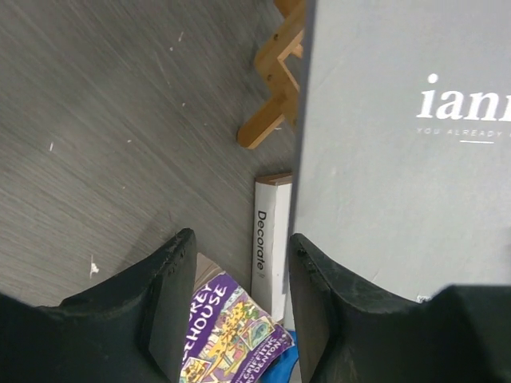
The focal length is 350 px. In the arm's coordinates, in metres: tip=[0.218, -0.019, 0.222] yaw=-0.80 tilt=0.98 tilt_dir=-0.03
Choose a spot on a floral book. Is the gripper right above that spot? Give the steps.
Floral book: pixel (235, 339)
Spot straight below the gripper: (59, 171)
Offset right in the image ≈ 0.142 m
Offset up in the image ≈ -0.209 m
Image right, in the arm's axes = (cos(yaw), sin(yaw)) = (cos(-0.80), sin(-0.80)) = (0.697, -0.717)
Image up, in the arm's axes = (-sin(yaw), cos(yaw)) = (0.717, 0.697)
Move = offset right × image right + offset up × image up = 0.142 × (0.697, -0.717) + (-0.209) × (0.717, 0.697) = (-0.051, -0.247) m
New position = tip + move = (0.218, -0.019) + (-0.051, -0.247) = (0.167, -0.266) m
Distance to move = √((-0.051)² + (-0.247)²) = 0.252 m
Lined up (within 0.02 m)? 0.252 ≥ 0.02, so no
